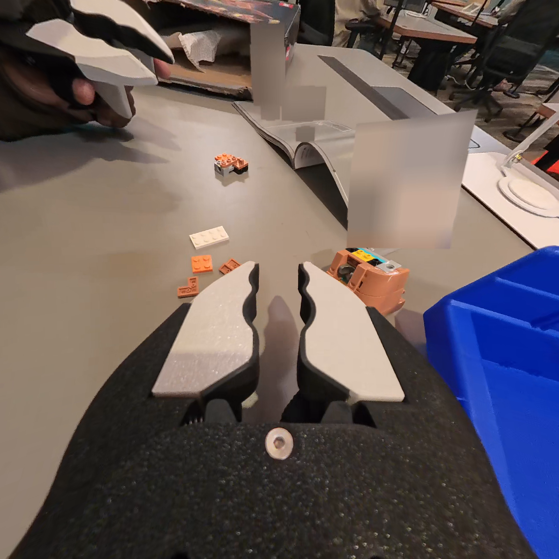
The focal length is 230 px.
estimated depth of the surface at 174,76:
36.8 cm
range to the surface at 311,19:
173.7 cm
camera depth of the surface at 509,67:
260.6 cm
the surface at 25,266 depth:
18.1 cm
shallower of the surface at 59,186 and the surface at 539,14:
the surface at 59,186
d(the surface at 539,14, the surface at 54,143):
416.7 cm
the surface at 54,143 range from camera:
26.7 cm
